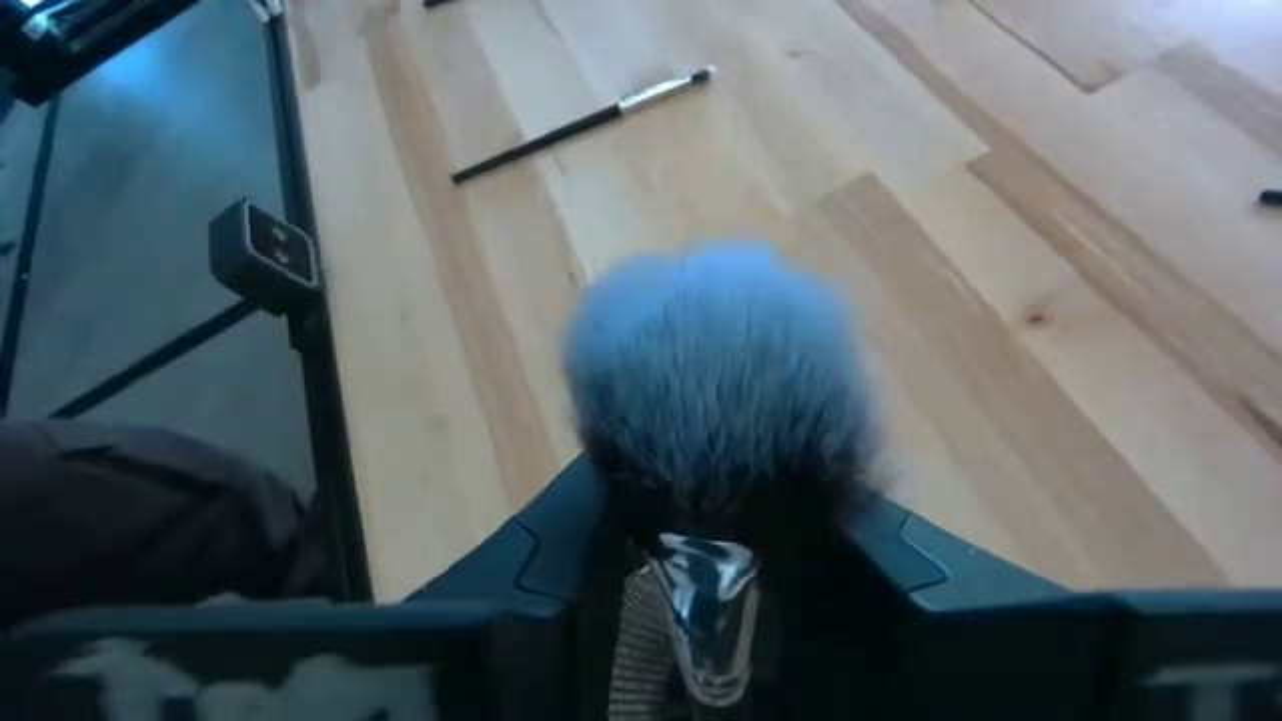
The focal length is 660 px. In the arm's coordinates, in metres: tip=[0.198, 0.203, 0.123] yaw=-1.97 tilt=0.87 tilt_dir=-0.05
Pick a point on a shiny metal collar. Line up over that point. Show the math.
Shiny metal collar: at (682, 581)
Spot straight below the gripper: (699, 467)
Offset right in the image ~ 0.004 m
Offset up in the image ~ -0.022 m
Image right, in the arm's axes = (cos(yaw), sin(yaw)) = (cos(-1.97), sin(-1.97)) = (-0.389, -0.921)
Image up, in the arm's axes = (-sin(yaw), cos(yaw)) = (0.921, -0.389)
Move = offset right * image right + offset up * image up = 0.004 * (-0.389, -0.921) + (-0.022) * (0.921, -0.389) = (-0.022, 0.005) m
Target = tip + move = (0.198, 0.203) + (-0.022, 0.005) = (0.176, 0.208) m
Length of the move = sqrt((-0.022)**2 + 0.005**2) = 0.023 m
Lined up to begin with (within 0.02 m)? 0.023 >= 0.02, so no
